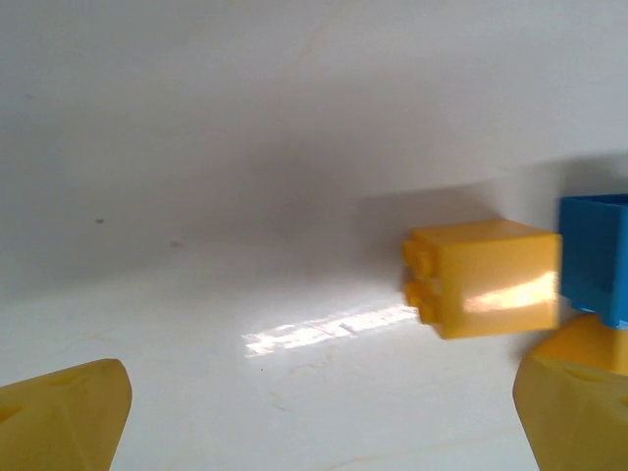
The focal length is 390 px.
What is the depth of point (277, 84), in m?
0.136
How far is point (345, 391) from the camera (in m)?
0.160
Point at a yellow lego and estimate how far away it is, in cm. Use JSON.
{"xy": [485, 275], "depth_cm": 12.0}
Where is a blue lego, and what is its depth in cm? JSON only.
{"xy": [592, 221], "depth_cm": 13.1}
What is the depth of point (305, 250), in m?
0.148
